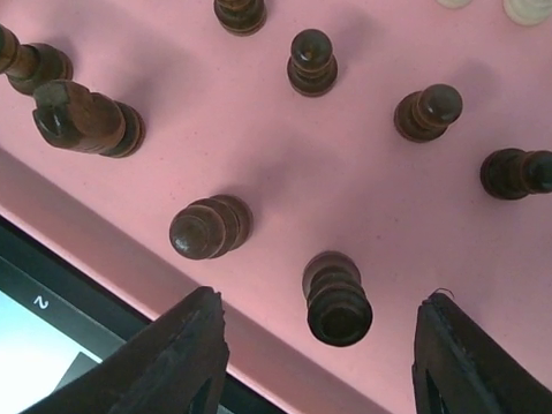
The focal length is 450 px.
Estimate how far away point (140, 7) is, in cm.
14.2
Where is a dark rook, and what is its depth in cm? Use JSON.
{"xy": [337, 299], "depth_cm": 9.2}
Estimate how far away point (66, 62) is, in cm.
13.7
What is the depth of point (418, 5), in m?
0.144
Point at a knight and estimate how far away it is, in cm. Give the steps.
Position in the image: (84, 119)
Edges: (80, 152), (92, 92)
Apparent size = √((92 − 80)² + (152 − 92)²) = 61 px
Real size ≈ 1.5 cm
Depth = focal length × real size ÷ apparent size = 450 × 1.5 ÷ 61 = 11.1 cm
